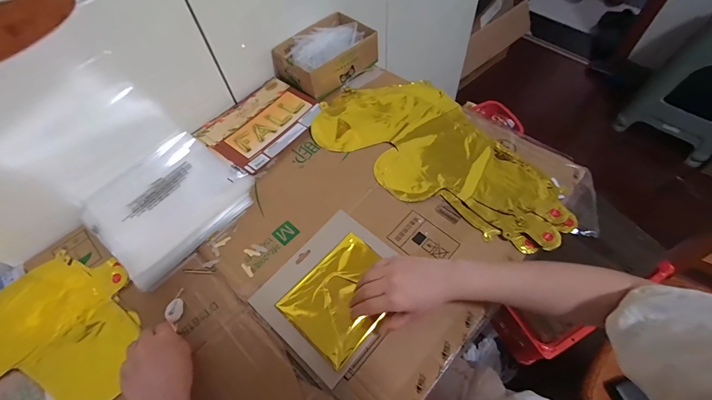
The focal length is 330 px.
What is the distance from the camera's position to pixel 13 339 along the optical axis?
1.533 ft

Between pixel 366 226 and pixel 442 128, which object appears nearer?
pixel 366 226

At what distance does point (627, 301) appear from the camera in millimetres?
340

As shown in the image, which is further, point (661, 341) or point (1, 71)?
point (1, 71)

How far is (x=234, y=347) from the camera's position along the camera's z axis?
443 millimetres

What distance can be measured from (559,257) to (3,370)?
0.966m

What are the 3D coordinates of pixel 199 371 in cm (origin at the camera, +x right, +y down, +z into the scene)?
(-19.7, 21.7, 42.4)

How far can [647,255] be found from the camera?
755 millimetres

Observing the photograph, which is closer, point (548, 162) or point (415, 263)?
point (415, 263)

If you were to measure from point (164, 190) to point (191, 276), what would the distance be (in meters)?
0.165

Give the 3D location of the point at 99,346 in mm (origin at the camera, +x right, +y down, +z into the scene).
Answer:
(-346, 198, 451)

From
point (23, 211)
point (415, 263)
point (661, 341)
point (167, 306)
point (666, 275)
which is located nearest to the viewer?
point (661, 341)

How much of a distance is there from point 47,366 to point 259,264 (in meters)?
0.297

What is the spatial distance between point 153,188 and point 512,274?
0.572 metres

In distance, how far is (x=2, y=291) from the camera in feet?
1.676

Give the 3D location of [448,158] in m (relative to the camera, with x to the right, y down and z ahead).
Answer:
(0.160, -0.072, 0.578)

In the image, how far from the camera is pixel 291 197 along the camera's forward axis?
22.07 inches

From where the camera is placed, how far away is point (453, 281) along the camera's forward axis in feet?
1.339

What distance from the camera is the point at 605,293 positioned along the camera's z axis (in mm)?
375

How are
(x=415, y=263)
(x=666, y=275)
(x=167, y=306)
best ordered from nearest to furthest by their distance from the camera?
(x=415, y=263) → (x=167, y=306) → (x=666, y=275)

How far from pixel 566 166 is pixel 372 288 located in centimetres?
40.5

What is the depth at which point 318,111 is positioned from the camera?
658 mm

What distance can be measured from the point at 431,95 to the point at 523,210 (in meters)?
0.289
